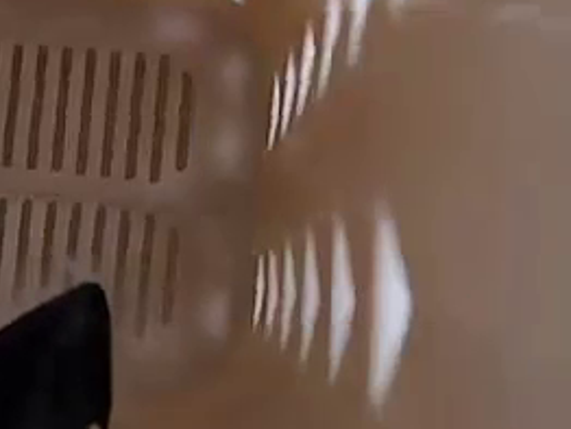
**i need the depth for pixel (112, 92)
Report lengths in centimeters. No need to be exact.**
20 cm

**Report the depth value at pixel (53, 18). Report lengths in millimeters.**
198 mm

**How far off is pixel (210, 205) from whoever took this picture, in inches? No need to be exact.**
8 in

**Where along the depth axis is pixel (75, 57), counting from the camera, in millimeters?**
198 mm

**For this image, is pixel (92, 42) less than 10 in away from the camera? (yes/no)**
Yes

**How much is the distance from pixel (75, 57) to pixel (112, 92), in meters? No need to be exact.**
0.01 m

